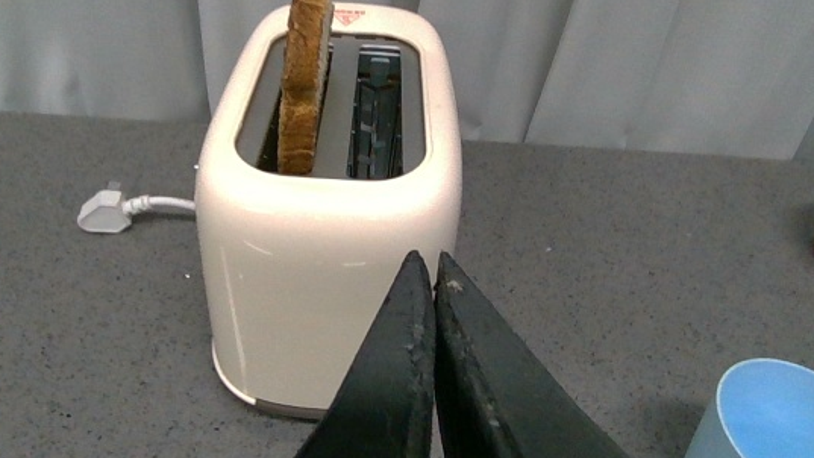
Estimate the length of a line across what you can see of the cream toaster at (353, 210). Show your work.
True size: about 11.8 cm
Endpoints: (197, 210), (458, 210)
Apparent size = 458 - 197 = 261 px
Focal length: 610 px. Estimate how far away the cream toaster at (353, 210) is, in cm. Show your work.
Depth = focal length * true size / apparent size = 610 * 11.8 / 261 = 27.6 cm
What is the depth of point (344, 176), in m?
0.271
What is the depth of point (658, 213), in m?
0.520
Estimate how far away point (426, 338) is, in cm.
7.7
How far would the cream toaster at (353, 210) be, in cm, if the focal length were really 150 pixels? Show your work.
Depth = focal length * true size / apparent size = 150 * 11.8 / 261 = 6.8 cm
